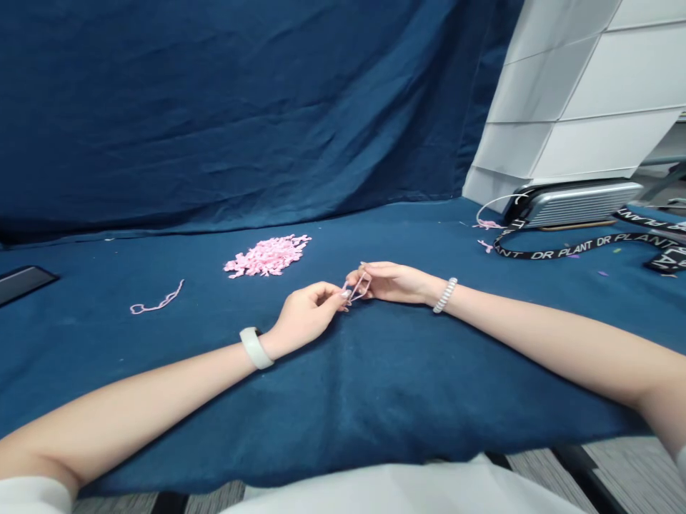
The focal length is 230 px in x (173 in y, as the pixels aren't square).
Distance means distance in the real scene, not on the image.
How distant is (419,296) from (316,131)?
0.539 meters

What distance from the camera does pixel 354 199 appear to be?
0.644m

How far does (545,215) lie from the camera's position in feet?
1.574

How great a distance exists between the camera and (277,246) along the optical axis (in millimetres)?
503

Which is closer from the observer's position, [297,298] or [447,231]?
[297,298]

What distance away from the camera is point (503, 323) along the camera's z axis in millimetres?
253

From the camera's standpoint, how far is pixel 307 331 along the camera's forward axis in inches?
10.26

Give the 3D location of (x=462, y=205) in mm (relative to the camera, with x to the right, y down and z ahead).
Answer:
(360, -208, 685)

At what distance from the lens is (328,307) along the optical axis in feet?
0.912

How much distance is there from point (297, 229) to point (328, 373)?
0.472 metres

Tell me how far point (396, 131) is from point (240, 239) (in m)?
0.517

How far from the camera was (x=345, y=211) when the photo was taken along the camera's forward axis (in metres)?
0.675

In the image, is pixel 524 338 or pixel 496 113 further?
pixel 496 113

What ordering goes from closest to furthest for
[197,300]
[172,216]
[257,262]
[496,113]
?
1. [197,300]
2. [257,262]
3. [496,113]
4. [172,216]

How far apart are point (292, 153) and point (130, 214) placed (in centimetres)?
49.3

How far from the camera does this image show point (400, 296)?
328 millimetres

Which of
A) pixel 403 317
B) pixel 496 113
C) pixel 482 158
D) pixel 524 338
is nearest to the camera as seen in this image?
pixel 524 338

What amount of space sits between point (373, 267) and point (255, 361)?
0.643ft

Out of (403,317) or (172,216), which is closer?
(403,317)

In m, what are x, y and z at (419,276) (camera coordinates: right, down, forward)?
(0.101, 0.035, 0.299)

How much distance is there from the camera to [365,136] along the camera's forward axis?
21.00 inches

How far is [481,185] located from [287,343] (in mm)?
721

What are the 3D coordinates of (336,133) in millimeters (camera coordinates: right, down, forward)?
(-16, -387, 531)
